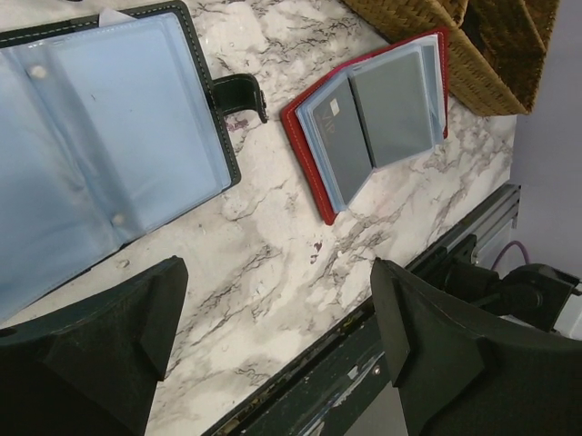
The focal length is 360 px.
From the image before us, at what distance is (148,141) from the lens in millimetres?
179

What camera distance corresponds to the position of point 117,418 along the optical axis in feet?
0.301

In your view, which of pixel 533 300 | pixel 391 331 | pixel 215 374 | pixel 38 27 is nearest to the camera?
pixel 391 331

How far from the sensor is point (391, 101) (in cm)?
28.4

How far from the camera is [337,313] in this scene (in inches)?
13.76

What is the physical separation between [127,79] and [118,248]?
0.083 meters

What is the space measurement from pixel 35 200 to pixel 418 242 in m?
0.396

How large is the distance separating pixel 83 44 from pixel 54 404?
0.477 feet

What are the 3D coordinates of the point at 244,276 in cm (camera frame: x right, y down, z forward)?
(-3.6, 3.9, 25.4)

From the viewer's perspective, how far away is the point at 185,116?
0.620ft

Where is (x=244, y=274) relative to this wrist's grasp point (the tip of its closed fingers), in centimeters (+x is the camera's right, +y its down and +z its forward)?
(-2.9, 1.8, 10.5)

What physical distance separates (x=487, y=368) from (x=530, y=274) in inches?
17.23

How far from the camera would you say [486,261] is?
2.118 feet

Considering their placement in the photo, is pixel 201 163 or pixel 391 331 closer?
pixel 391 331

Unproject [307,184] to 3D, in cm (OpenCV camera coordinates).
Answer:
(1.1, -2.9, 27.9)

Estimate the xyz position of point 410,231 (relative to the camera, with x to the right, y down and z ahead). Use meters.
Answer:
(0.137, 0.010, 0.420)

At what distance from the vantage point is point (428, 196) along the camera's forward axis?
435mm

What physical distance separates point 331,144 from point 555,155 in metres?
0.558

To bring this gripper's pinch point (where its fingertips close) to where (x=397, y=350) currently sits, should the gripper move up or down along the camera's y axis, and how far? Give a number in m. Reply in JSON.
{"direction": "down", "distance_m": 0.022}

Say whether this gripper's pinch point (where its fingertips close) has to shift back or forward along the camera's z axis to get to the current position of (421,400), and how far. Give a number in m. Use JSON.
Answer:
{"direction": "back", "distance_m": 0.056}

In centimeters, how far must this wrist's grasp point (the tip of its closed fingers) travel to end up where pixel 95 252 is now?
9.3

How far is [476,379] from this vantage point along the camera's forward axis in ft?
0.213

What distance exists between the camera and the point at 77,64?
0.150 meters

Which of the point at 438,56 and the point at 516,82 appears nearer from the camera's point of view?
the point at 438,56

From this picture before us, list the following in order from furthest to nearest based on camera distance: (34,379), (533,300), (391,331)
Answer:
(533,300), (391,331), (34,379)

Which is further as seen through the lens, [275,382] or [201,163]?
[275,382]

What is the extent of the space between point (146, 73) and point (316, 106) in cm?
11.6
